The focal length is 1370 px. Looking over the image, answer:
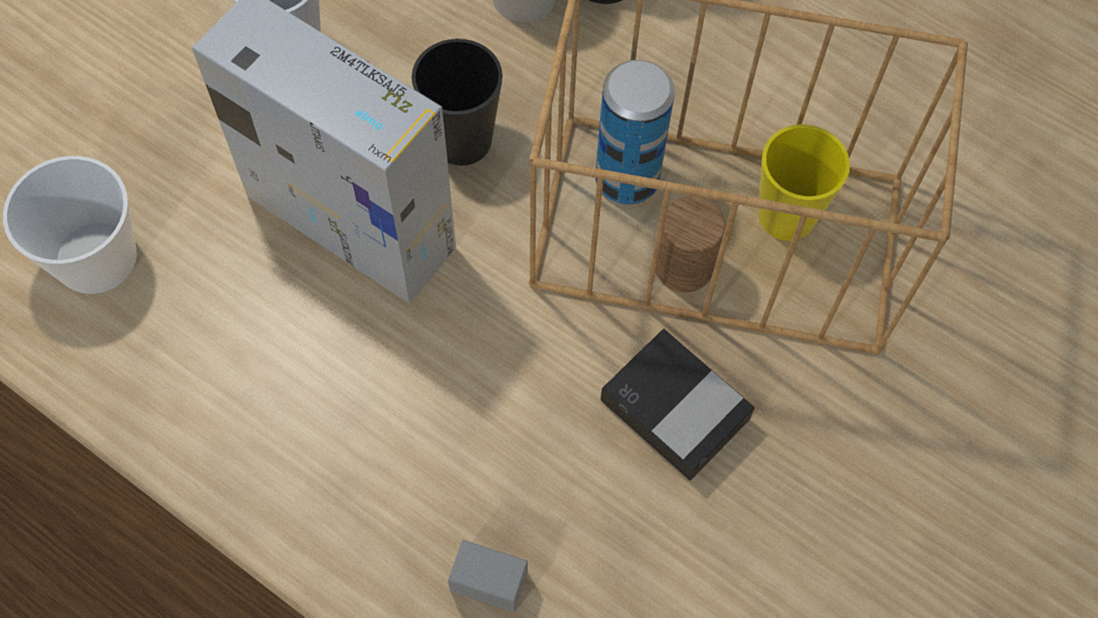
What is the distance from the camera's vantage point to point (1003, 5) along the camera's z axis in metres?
1.205

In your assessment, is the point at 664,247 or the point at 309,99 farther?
the point at 664,247

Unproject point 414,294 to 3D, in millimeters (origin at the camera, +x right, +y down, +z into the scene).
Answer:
(-105, -11, 1072)

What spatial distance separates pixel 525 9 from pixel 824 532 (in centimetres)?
50.1

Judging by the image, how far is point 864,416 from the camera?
1.042 metres

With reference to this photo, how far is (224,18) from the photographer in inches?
36.92

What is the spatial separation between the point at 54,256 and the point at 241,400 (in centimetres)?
19.5

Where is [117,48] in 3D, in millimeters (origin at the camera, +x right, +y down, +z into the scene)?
(-369, -223, 1173)

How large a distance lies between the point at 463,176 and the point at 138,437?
329mm

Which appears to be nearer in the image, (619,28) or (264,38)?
(264,38)

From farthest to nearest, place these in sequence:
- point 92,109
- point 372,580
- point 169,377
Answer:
point 92,109 → point 169,377 → point 372,580

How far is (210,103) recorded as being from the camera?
1.151 meters

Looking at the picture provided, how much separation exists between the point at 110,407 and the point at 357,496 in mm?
202

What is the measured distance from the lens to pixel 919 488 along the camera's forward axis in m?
1.019

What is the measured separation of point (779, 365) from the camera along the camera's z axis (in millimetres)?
1059

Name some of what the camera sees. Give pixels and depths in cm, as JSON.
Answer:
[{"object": "box", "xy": [677, 404], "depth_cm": 101.5}, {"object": "can", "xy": [634, 127], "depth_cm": 100.6}]

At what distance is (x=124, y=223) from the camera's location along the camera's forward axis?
1016mm

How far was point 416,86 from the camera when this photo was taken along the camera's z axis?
1.050m
